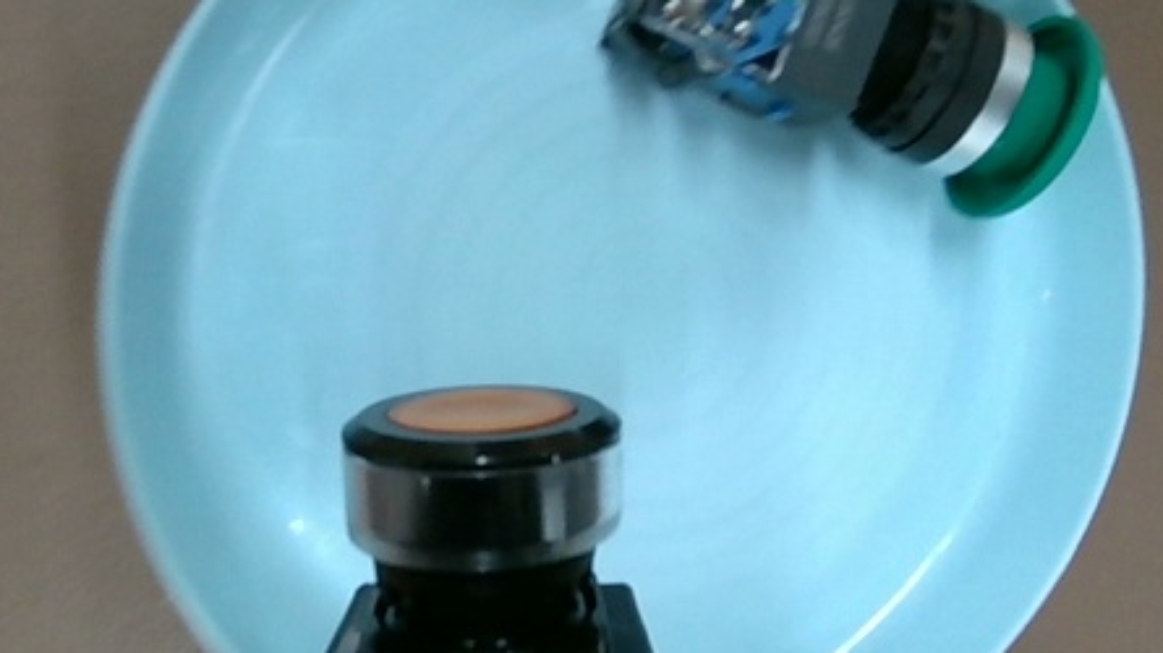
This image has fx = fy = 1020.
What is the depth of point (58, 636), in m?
0.17
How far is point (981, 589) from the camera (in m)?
0.20
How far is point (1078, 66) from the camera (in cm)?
17.1
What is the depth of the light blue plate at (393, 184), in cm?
18.1
